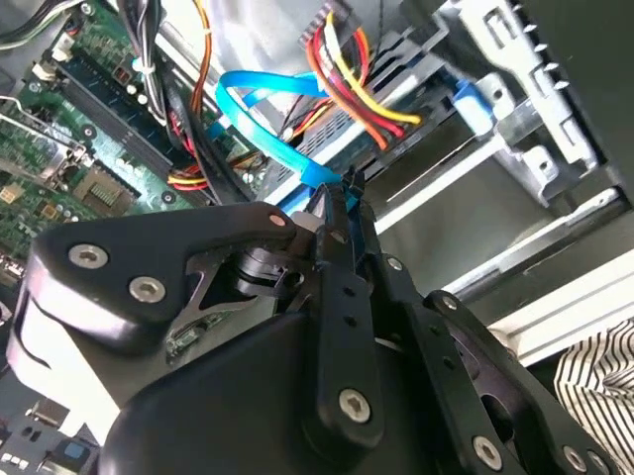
Query: How do the spot at (454, 377) and the spot at (20, 67) compare, which is closer to the camera?
[a] the spot at (20, 67) [b] the spot at (454, 377)
Result: b
Query: please estimate depth for the spot at (132, 54)
[a] 0.132m [b] 0.065m [c] 0.265m
Result: c
Query: Estimate how far the spot at (132, 54) lies from the spot at (454, 377) in the physical scene.
[a] 0.178m [b] 0.285m
Result: b
Query: Guess how far the spot at (299, 21) is from the lens.
[a] 0.268m [b] 0.123m [c] 0.580m [d] 1.256m
Result: a
Query: Check: the spot at (241, 317) nearer than 0.9m to camera?
[a] No [b] Yes
Result: b
Query: In this picture, how far from the camera is the spot at (229, 353)?
[a] 0.017m [b] 0.069m [c] 0.034m
Result: b
Query: Could you check if the spot at (281, 452) is closer to the camera than 0.04m?
[a] Yes [b] No
Result: b
Query: Judging from the image, how far is the spot at (299, 21) from the spot at (20, 67)?
[a] 0.372m [b] 0.113m [c] 0.205m
Result: c
